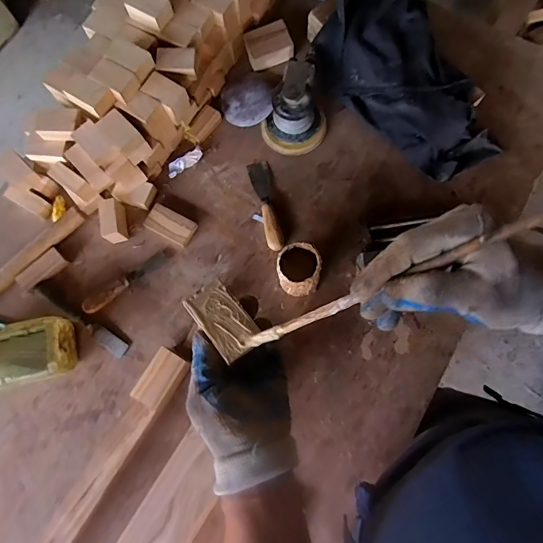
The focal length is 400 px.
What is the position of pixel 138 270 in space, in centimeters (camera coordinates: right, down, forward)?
(-22.3, -0.2, 66.8)

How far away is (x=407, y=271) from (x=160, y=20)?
60.2 centimetres

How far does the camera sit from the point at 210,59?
2.267ft

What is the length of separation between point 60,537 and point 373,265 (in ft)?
1.919

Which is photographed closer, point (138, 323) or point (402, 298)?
point (402, 298)

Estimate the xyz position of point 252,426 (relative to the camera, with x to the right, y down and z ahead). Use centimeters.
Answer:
(-1.7, 14.0, 36.0)

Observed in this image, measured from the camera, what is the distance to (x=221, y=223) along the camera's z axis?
0.692 meters

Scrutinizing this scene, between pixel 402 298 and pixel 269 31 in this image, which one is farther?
pixel 269 31

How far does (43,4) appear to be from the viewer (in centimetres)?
166.4

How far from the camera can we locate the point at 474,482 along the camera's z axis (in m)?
0.302

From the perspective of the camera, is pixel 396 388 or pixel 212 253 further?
pixel 212 253

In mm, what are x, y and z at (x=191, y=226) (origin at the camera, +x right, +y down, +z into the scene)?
(-136, -76, 677)

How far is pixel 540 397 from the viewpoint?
1253mm

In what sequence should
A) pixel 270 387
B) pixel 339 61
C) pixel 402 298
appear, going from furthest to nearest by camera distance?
pixel 339 61 > pixel 270 387 > pixel 402 298

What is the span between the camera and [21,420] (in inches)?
24.62

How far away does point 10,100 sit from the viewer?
1.637m

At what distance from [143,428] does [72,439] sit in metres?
0.134

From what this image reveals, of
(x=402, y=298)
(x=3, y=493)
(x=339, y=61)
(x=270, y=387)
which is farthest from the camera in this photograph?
(x=339, y=61)

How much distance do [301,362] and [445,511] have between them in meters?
0.348

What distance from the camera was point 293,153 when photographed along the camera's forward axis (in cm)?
70.4

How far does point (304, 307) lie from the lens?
25.46 inches

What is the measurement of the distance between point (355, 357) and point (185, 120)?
0.492 m

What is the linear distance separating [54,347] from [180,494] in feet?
0.914
